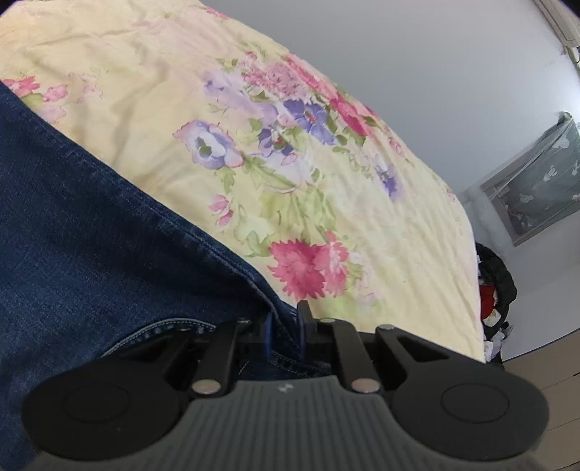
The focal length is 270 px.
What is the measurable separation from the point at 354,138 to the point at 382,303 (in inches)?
12.54

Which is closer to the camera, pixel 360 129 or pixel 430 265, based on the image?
pixel 430 265

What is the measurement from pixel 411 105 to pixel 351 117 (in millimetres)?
1207

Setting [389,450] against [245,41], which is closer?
[389,450]

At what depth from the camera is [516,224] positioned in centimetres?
168.3

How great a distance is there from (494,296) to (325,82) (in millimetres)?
1961

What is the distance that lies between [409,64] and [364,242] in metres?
1.484

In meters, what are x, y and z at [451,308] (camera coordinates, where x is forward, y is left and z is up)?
(0.402, -0.288, -0.113)

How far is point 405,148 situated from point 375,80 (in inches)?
41.01

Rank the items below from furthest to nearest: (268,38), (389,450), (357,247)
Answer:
(268,38) > (357,247) > (389,450)

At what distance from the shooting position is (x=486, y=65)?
1.010 m

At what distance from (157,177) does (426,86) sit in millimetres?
1660

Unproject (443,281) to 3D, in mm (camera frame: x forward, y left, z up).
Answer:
(422, -279, -67)

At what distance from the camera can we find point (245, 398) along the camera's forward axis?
0.173ft

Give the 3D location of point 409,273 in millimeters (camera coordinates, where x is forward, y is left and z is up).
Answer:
(358, -175, -43)

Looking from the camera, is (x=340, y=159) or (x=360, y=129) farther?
(x=360, y=129)

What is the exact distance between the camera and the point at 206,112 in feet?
0.955

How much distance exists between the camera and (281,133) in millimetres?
344

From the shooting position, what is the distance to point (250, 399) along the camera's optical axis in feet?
0.171

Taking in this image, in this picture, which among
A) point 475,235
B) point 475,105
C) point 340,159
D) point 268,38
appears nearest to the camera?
point 340,159

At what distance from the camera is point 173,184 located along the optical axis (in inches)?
8.87

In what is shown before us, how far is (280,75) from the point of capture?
17.70 inches

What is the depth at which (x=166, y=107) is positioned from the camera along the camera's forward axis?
260 mm
